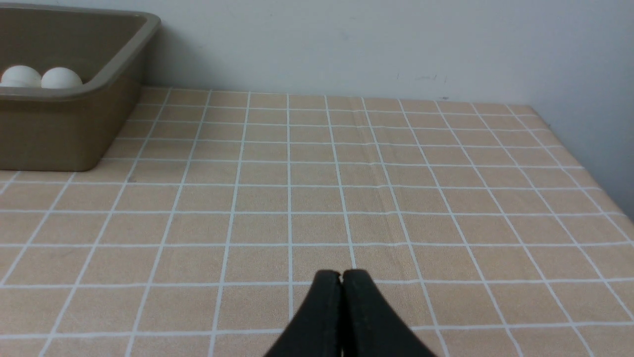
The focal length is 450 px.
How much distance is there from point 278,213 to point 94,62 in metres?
0.319

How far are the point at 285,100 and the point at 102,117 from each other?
0.737 feet

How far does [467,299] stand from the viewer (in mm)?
320

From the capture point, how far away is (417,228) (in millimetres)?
378

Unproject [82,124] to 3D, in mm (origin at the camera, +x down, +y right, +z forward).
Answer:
(-51, -199, 369)

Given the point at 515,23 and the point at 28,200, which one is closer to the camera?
the point at 28,200

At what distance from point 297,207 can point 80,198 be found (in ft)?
0.595

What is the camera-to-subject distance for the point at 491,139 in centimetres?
51.8

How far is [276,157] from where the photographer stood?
1.488ft

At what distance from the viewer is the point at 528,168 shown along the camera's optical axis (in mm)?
472

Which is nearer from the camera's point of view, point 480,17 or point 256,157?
point 256,157

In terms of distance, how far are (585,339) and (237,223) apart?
264mm

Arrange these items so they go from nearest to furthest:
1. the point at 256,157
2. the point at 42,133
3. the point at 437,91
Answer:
the point at 42,133 < the point at 256,157 < the point at 437,91

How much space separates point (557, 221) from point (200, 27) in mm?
437

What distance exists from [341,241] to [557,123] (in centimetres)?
42.3

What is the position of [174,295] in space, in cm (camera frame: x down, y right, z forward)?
(7.3, -10.3, 30.3)

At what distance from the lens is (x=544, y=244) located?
0.376 m

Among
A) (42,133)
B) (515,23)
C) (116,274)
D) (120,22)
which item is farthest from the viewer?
(515,23)

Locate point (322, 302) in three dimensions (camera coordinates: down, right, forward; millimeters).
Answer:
(25, -1, 96)

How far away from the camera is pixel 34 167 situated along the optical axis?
0.400 meters

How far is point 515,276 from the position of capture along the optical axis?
34.3 centimetres

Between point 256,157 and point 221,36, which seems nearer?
point 256,157

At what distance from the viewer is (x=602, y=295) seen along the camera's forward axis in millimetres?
335
